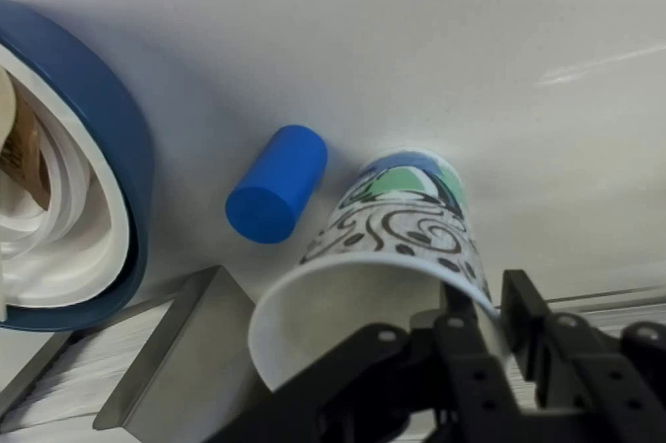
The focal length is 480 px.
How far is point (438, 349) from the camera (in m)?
0.11
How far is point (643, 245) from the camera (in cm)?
25.8
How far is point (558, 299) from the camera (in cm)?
28.6
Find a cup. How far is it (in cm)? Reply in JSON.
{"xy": [376, 294], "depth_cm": 20.9}
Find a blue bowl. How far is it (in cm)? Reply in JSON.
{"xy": [47, 48], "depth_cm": 18.9}
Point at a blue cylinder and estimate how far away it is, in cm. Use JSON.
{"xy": [270, 195], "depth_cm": 18.9}
